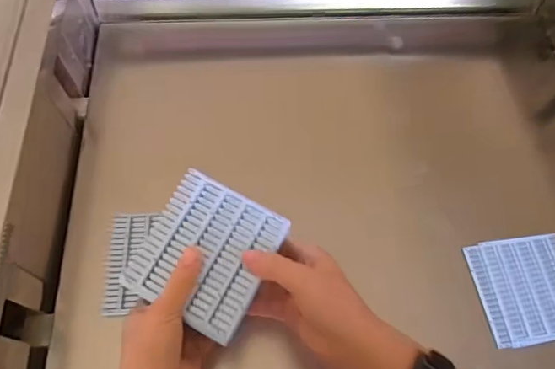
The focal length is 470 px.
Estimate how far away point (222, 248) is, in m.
0.394
